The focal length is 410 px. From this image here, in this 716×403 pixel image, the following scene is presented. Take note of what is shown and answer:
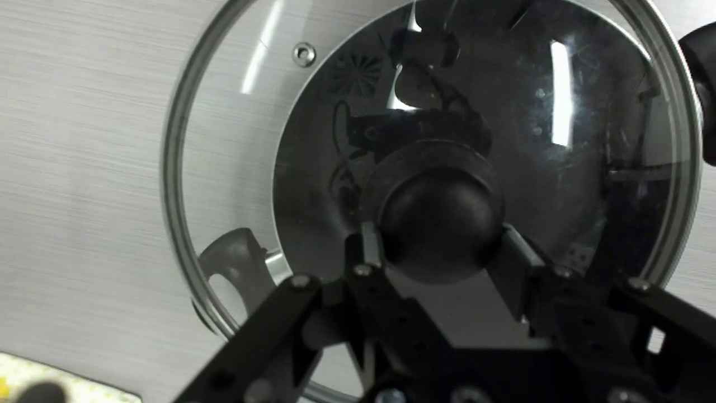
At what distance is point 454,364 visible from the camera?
0.269ft

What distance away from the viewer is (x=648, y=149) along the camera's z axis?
0.659 ft

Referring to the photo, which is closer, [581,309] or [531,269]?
[581,309]

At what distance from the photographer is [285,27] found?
33.0cm

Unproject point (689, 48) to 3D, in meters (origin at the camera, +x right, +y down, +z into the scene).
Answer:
(0.182, -0.085, 0.227)

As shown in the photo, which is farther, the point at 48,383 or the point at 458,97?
the point at 48,383

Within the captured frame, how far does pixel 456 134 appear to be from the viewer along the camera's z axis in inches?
7.95

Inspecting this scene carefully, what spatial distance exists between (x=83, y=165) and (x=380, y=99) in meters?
0.318

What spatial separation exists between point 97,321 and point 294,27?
0.356 metres

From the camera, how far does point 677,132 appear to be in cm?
19.8

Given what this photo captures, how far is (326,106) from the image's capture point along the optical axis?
20.4 centimetres

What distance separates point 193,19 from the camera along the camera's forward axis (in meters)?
0.333

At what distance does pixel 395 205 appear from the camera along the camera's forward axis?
153 mm

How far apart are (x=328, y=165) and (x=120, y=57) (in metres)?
0.253

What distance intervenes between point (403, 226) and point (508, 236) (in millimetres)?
39

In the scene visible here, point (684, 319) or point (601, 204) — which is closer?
point (684, 319)

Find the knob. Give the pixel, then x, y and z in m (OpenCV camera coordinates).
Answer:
[439, 215], at (0.029, 0.004, 0.150)

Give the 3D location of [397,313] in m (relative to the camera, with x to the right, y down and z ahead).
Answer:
(0.009, 0.027, 0.100)
